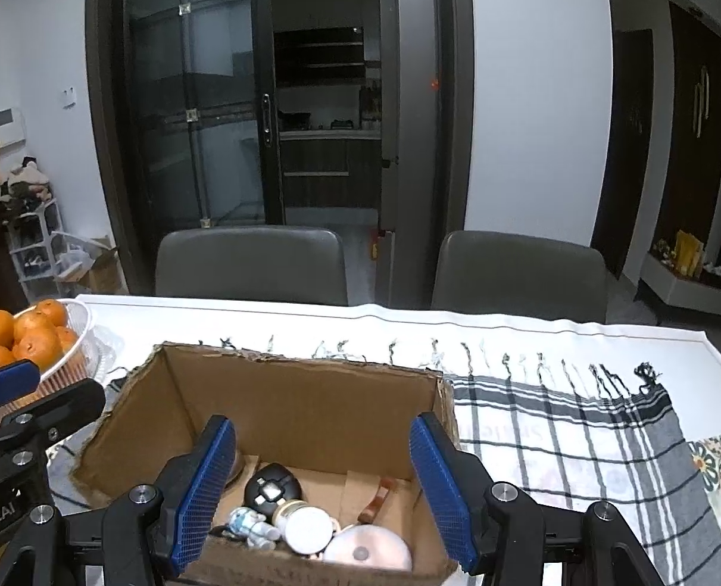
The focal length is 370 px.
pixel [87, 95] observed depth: 1.10 m
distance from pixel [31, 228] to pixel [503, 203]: 2.06 m
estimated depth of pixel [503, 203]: 1.31 m
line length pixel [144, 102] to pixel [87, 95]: 0.28 m
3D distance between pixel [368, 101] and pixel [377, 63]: 0.40 m
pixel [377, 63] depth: 2.85 m
